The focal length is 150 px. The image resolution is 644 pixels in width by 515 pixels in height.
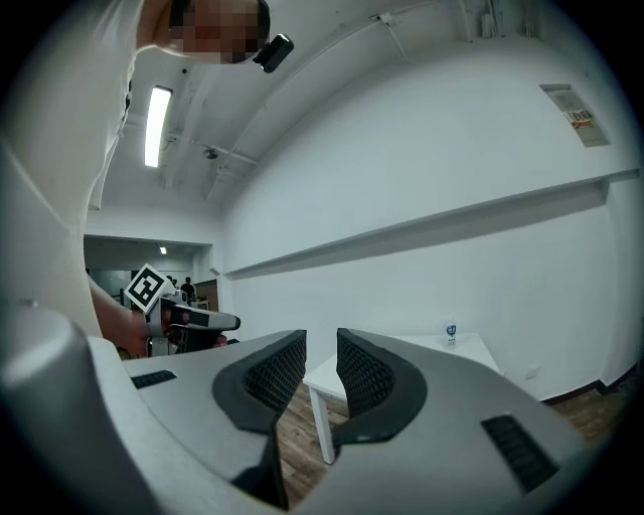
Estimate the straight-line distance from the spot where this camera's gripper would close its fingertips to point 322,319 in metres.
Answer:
1.426

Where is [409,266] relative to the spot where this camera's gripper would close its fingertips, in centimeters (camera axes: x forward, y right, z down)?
(84.8, 61.7, 1.4)

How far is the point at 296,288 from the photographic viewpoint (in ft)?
5.533

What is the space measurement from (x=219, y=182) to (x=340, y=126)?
8.740 feet

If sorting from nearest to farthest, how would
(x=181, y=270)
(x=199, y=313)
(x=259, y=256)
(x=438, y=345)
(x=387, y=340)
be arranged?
1. (x=387, y=340)
2. (x=199, y=313)
3. (x=438, y=345)
4. (x=259, y=256)
5. (x=181, y=270)

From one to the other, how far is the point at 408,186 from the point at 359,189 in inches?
13.58

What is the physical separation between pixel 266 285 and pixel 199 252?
3708 mm

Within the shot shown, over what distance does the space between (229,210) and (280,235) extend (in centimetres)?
211.2

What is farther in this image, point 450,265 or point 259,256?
point 259,256

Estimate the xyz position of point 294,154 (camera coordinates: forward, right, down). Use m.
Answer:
(1.598, -0.297, -1.203)

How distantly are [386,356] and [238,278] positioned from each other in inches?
127.02

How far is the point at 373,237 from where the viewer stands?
3.732ft

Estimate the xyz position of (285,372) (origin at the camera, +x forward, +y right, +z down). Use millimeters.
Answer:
(81, -21, 73)

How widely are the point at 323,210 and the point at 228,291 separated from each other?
3.021 m

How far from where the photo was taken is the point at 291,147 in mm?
1653

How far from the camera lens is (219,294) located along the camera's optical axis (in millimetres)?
3099

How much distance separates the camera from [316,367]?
1431 mm

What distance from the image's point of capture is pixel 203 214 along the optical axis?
2974 millimetres

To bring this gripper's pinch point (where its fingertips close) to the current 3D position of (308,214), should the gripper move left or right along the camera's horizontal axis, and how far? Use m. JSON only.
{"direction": "left", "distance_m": 0.096}

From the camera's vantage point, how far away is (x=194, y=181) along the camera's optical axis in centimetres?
260.2

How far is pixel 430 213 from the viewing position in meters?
0.754

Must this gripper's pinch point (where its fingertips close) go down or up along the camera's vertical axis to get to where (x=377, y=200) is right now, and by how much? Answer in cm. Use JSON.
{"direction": "up", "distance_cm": 42.9}

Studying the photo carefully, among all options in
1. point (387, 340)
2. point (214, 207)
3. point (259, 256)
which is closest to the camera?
point (387, 340)

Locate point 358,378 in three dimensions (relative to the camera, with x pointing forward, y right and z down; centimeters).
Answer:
(7.6, 2.3, 7.3)

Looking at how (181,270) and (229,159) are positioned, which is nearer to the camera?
(229,159)

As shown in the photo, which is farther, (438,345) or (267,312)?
(267,312)

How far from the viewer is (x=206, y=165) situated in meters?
2.277
